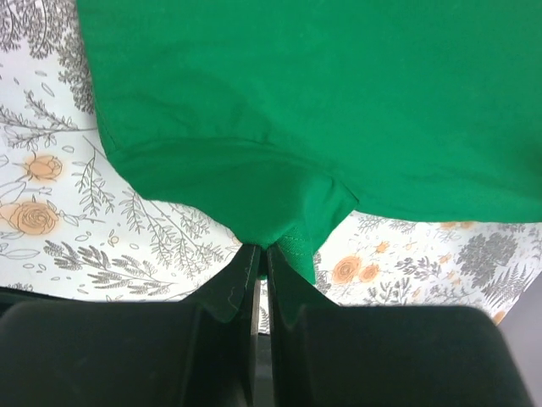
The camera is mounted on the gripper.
Operator: does the spot at <406, 210> exceed 10 inches in distance from the camera
True or false?
Robot: true
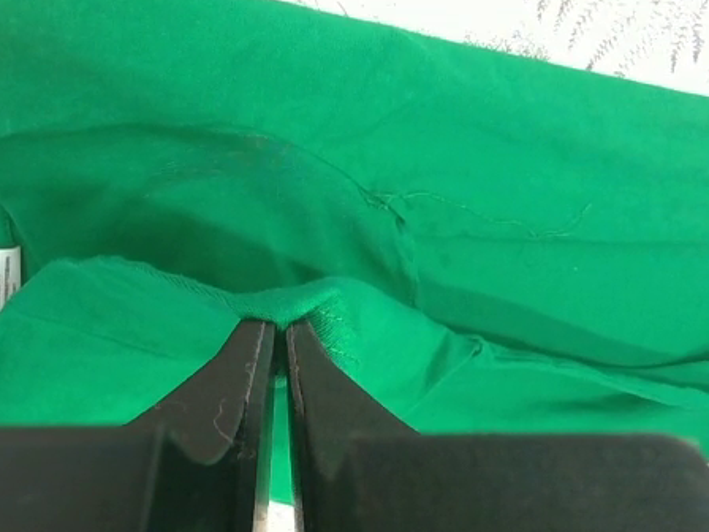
Operator: does the spot at <526, 410> exceed 10 inches in distance from the camera
True or false?
Robot: true
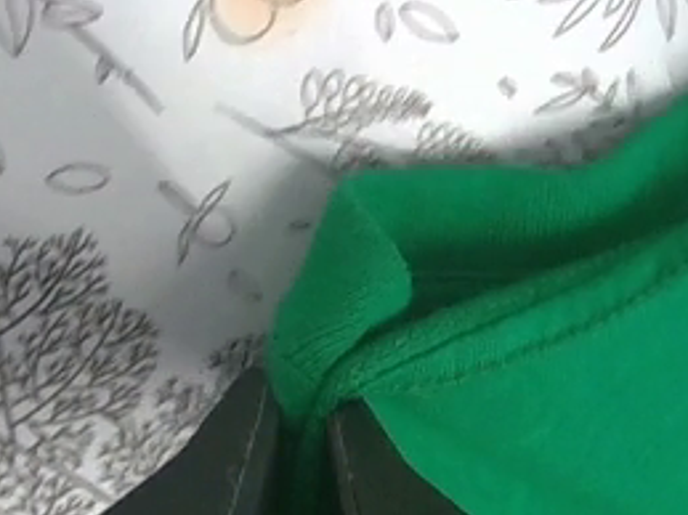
Operator: does the spot at <314, 468> exceed 4 inches in distance from the camera
True or false?
Robot: true
